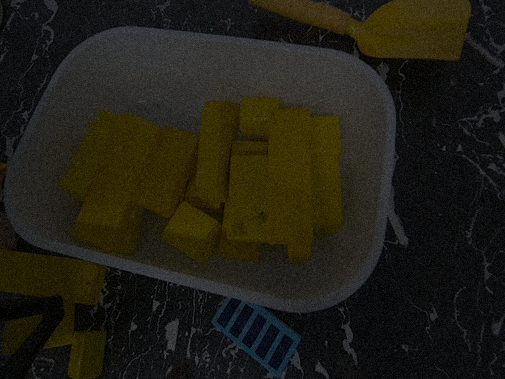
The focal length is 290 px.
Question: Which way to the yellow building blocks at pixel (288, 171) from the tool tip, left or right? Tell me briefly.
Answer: I'm going with right.

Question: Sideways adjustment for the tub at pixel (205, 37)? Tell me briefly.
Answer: My estimate is 46 millimetres to the left.

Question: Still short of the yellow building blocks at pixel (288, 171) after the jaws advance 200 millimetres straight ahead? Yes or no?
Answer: no

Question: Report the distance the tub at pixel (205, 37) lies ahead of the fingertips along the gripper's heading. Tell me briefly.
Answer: The tub at pixel (205, 37) is 178 millimetres ahead.

